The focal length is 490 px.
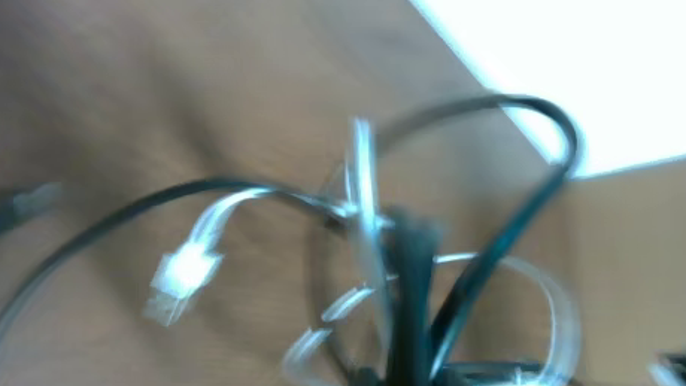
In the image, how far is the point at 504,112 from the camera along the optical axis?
0.683 metres

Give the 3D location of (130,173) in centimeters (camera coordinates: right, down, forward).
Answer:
(-9.8, -0.9, 23.9)

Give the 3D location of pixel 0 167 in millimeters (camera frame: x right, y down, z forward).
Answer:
(-129, -9, 200)

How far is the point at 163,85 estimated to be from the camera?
10.25 inches

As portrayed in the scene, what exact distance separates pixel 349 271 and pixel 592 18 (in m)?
0.459

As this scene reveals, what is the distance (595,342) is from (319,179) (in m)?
0.637

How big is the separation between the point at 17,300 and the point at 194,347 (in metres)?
0.081

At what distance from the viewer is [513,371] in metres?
0.548

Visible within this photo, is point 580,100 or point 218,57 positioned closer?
point 218,57

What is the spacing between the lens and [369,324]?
14.21 inches

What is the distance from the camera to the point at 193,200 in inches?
10.32

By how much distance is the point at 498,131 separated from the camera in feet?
2.123

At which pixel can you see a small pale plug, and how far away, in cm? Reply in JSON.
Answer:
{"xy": [184, 274], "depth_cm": 25.1}

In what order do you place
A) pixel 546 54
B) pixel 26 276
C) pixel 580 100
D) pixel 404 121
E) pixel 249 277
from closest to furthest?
pixel 26 276, pixel 249 277, pixel 404 121, pixel 546 54, pixel 580 100

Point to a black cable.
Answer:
(410, 279)

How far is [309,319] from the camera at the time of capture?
31.4 centimetres

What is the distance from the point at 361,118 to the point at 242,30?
12.1cm

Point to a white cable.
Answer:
(557, 334)

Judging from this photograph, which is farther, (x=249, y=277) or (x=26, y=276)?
(x=249, y=277)

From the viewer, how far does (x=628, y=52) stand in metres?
0.614
